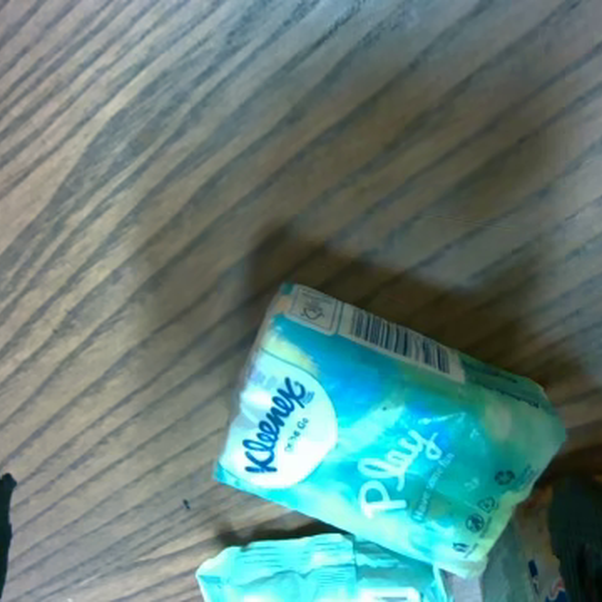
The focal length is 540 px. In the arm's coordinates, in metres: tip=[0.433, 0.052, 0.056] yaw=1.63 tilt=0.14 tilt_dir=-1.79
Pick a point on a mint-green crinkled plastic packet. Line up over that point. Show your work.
Mint-green crinkled plastic packet: pixel (392, 437)
Where the gripper would land: (312, 393)
Error right in the image ≈ 0.018 m
Error up in the image ≈ -0.010 m
Image right, in the arm's axes = (cos(yaw), sin(yaw)) = (cos(1.63), sin(1.63)) = (-0.059, 0.998)
Image up, in the arm's axes = (-sin(yaw), cos(yaw)) = (-0.998, -0.059)
Move = error right × image right + error up × image up = 0.018 × (-0.059, 0.998) + (-0.010) × (-0.998, -0.059) = (0.009, 0.019) m
New position = tip + move = (0.433, 0.052) + (0.009, 0.019) = (0.442, 0.071) m
Length of the move = √(0.009² + 0.019²) = 0.021 m
Lined up before the move (within 0.02 m)? 0.021 ≥ 0.02, so no
